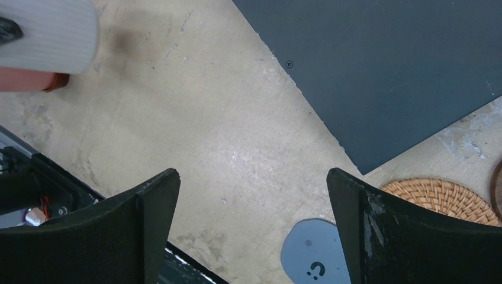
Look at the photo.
Q: Against the woven tan coaster at column 438, row 198, is the blue-grey coaster at column 308, row 255 positioned right or left in this shot?
A: left
Q: From what you can see on screen, is the woven tan coaster at column 438, row 198 up or down from the blue-grey coaster at column 308, row 255?
A: up
